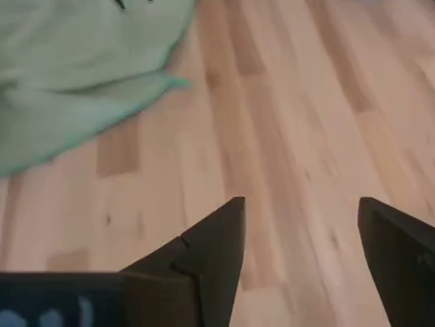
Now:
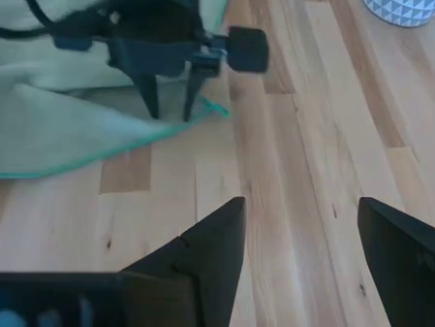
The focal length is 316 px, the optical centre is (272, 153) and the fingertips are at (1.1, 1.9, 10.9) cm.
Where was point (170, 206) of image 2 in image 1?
[159, 182]
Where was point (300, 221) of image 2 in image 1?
[277, 192]
